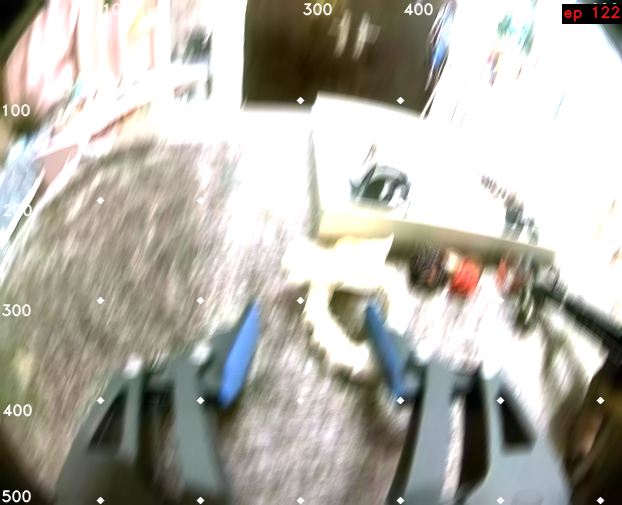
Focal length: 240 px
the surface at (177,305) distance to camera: 4.7 inches
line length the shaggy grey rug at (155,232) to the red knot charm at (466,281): 8.9 inches
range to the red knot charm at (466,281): 5.6 inches
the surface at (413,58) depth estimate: 46.3 inches
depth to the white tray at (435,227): 6.0 inches
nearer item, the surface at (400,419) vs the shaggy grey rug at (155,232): the surface at (400,419)
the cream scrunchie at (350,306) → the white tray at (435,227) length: 3.2 inches
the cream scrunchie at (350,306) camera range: 5.3 inches
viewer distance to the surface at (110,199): 6.5 inches
